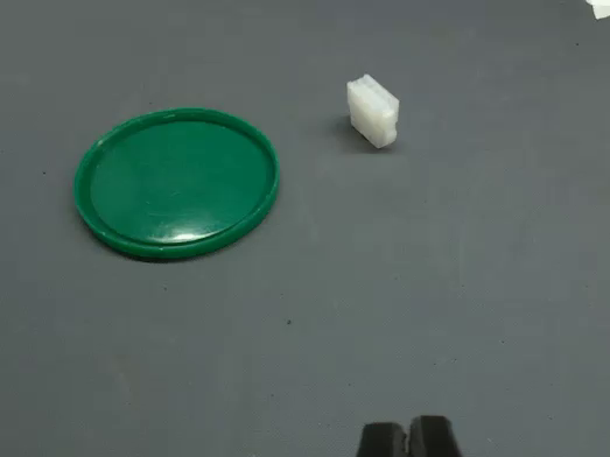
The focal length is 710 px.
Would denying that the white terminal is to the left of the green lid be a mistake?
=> no
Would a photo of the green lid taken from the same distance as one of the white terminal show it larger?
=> yes
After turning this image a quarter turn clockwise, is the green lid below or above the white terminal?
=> above
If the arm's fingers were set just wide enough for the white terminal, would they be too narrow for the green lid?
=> yes
